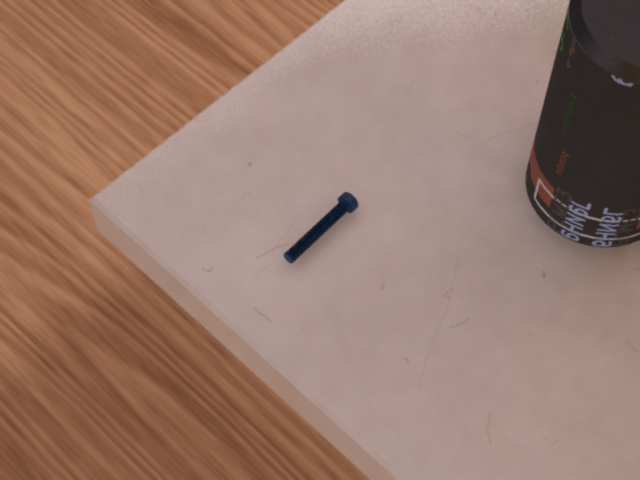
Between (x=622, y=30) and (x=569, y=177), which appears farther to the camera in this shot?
(x=569, y=177)

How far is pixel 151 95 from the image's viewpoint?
4.582ft

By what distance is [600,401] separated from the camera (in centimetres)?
51.2

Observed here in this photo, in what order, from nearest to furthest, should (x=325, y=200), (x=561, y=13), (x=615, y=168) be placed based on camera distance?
(x=615, y=168)
(x=325, y=200)
(x=561, y=13)

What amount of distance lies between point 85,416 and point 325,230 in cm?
70.7

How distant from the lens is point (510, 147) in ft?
1.899

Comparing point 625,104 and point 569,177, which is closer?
point 625,104

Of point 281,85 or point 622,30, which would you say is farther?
point 281,85

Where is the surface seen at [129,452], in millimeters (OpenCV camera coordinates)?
(-182, 203, 1175)

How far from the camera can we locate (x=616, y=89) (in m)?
0.457

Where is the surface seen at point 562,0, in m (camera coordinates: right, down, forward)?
(0.123, -0.122, 0.626)

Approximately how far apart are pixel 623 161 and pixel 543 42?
0.458 feet

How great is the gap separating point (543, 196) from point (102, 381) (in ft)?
2.488

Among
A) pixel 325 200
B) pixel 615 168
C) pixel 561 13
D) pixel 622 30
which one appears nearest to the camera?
pixel 622 30

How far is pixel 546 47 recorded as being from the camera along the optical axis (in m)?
0.610

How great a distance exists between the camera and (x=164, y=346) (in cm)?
123.3

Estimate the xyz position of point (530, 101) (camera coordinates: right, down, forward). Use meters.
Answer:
(0.101, -0.067, 0.593)

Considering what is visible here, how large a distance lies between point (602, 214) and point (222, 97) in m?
0.190

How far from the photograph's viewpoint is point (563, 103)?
489 mm

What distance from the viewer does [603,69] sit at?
0.454m

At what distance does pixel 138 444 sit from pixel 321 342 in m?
0.693

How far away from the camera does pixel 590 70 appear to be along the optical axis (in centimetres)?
46.0

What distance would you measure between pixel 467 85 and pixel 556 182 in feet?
0.307
